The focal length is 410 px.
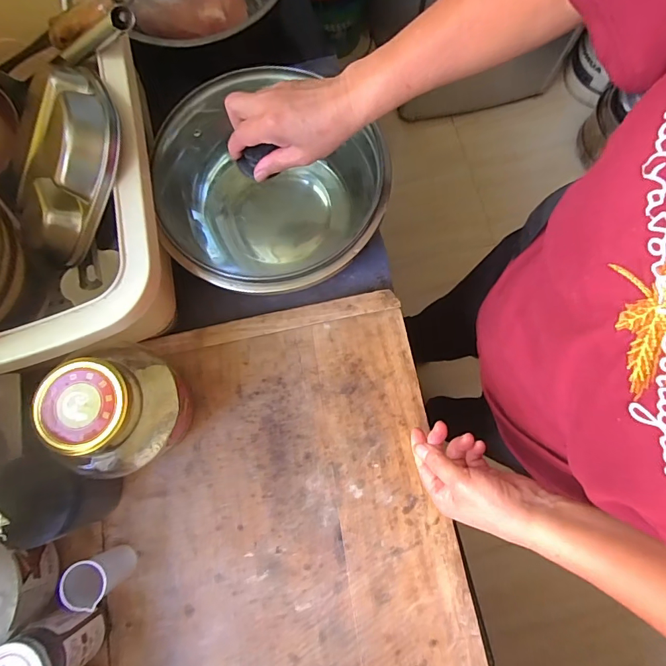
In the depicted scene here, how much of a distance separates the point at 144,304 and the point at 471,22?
0.360 meters

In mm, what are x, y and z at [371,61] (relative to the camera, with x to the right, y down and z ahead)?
(33, -233, 356)

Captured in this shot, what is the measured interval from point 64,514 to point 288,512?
219 mm

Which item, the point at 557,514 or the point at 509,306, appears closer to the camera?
the point at 557,514

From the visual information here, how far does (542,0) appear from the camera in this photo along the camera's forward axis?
0.295 m

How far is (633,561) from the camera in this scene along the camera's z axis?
288 millimetres

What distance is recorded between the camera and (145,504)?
1.556 ft

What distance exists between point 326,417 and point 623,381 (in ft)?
1.088

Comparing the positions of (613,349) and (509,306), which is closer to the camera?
(613,349)

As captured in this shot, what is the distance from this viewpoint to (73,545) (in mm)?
469

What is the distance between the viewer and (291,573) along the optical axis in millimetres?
455

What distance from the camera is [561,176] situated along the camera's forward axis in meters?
1.485

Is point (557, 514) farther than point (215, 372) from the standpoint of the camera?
No

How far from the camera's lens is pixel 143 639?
43.9 cm

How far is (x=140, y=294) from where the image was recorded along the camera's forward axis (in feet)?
1.254

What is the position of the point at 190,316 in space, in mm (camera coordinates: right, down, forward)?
(-184, -21, 537)

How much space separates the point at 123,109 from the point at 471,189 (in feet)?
4.317

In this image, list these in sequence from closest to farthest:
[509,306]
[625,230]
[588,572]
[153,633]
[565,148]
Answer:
1. [625,230]
2. [588,572]
3. [509,306]
4. [153,633]
5. [565,148]

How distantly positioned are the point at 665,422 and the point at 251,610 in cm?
43.9

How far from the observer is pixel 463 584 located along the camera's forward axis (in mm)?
448

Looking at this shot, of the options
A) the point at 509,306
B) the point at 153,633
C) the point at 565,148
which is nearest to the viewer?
the point at 509,306

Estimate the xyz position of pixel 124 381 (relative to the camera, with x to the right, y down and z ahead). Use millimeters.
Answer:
(-186, 43, 369)

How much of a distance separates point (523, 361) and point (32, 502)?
464mm
